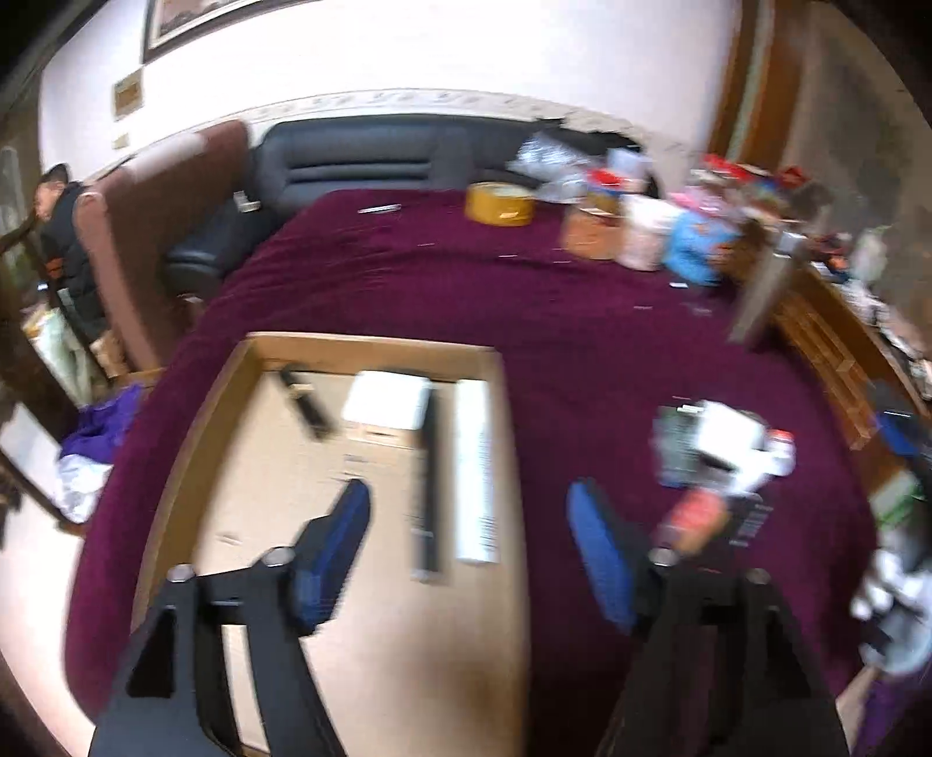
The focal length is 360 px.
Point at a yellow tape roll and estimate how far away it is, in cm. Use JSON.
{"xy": [500, 203], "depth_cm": 51.0}
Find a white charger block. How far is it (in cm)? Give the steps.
Position in the image: (388, 401)
Edge pixels: (346, 401), (424, 414)
Size in pixels = √((424 - 346)² + (414 - 401)²) = 79 px
Physical size ≈ 5.5 cm
Depth = focal length × physical size / size in pixels = 360 × 5.5 / 79 = 25.1 cm
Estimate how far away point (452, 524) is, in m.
0.211
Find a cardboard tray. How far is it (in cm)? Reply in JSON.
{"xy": [204, 418], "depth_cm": 19.9}
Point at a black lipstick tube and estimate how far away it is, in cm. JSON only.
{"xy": [303, 407], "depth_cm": 23.9}
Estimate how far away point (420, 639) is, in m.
0.161
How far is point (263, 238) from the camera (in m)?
1.116
